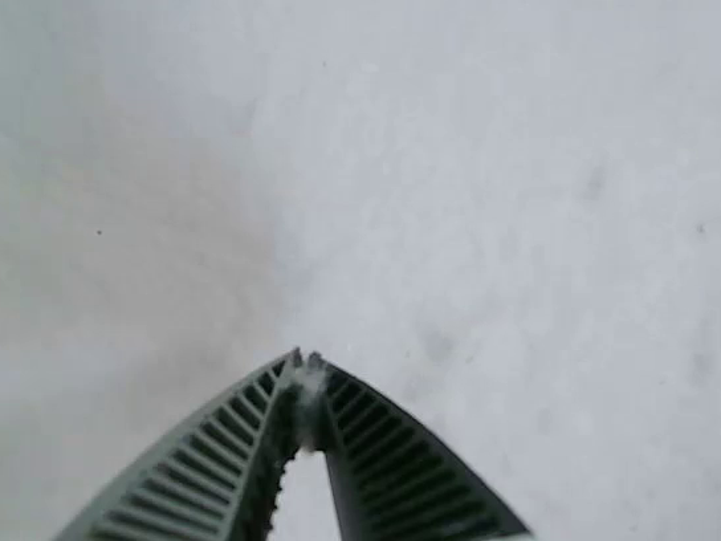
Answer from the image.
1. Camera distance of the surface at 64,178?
0.141 m.
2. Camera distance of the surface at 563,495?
0.152 m.
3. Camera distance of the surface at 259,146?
0.145 m.
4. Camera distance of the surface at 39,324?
0.141 m.
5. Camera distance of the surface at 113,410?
0.142 m.
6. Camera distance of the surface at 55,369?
0.141 m.
